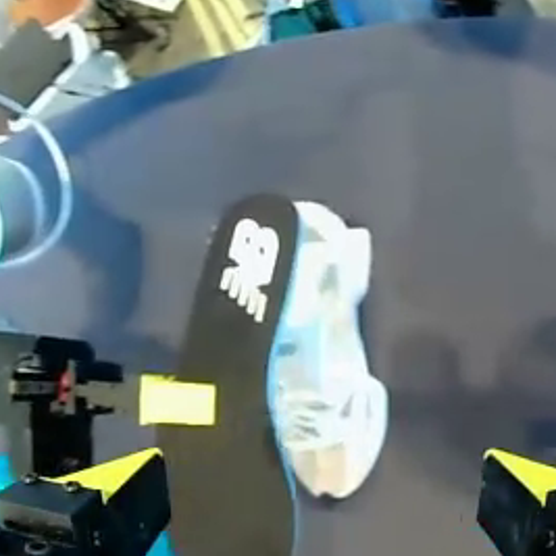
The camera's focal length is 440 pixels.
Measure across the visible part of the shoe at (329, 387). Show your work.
True size ≈ 27.0 cm
Edges: (329, 211), (329, 496)
Size in the image = 496 − 211 = 285 px
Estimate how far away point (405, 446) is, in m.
0.43
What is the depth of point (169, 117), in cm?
59.9
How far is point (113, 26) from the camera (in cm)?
172.9
